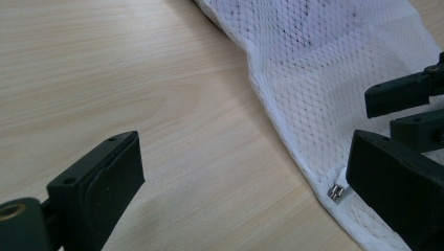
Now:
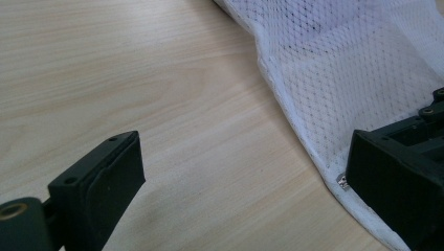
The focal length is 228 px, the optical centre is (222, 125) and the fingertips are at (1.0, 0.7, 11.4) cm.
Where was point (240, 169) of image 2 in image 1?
[233, 187]
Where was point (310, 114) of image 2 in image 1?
[302, 130]
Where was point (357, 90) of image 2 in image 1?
[348, 106]
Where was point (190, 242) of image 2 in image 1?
out of view
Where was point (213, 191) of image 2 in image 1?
[206, 210]
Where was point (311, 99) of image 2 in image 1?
[302, 115]
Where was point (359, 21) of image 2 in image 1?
[348, 38]
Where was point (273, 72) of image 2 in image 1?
[264, 89]
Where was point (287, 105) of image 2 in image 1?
[278, 120]
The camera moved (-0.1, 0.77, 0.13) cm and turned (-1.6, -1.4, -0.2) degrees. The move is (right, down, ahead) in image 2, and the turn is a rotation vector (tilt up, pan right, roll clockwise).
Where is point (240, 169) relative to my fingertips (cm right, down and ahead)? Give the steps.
In image 1: (233, 187)
Lens distortion: small
Corrected for the turn = (233, 187) rotated by (1.6, 1.4, 0.2) degrees = (238, 180)
Disparity in y = 180 - 169 = 11 px
Pixels from centre = 180 - 125 = 55 px
Depth = (focal length × move down - pixels from centre × move ahead) / disparity = (228 × 0.77 - 55 × 0.13) / 11 = (175.56 - 7.15) / 11 = 168.41 / 11 = 15.3 cm
Right of the camera = (x - centre x) × depth / focal length = (240 - 222) × 15.3 / 228 = 1.2 cm
Down from the camera = (y - centre y) × depth / focal length = (169 - 125) × 15.3 / 228 = 3.0 cm
From the fingertips = (right, down, depth) - fingertips = (1.2, 3.0, 15.3) - (1.0, 0.7, 11.4) = (0.2, 2.3, 3.9) cm
Would closing now pinch that exact spot? no
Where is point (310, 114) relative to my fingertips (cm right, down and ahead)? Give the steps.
In image 1: (302, 130)
Lens distortion: small
Corrected for the turn = (302, 130) rotated by (1.6, 1.4, 0.2) degrees = (308, 124)
Disparity in y = 124 - 114 = 10 px
Pixels from centre = 124 - 125 = -1 px
Depth = (focal length × move down - pixels from centre × move ahead) / disparity = (228 × 0.77 - (-1) × 0.13) / 10 = (175.56 - (-0.13)) / 10 = 175.69 / 10 = 17.6 cm
Right of the camera = (x - centre x) × depth / focal length = (310 - 222) × 17.6 / 228 = 6.8 cm
Down from the camera = (y - centre y) × depth / focal length = (114 - 125) × 17.6 / 228 = -0.8 cm
From the fingertips = (right, down, depth) - fingertips = (6.8, -0.8, 17.6) - (1.0, 0.7, 11.4) = (5.8, -1.5, 6.2) cm
Would closing now pinch that exact spot? no
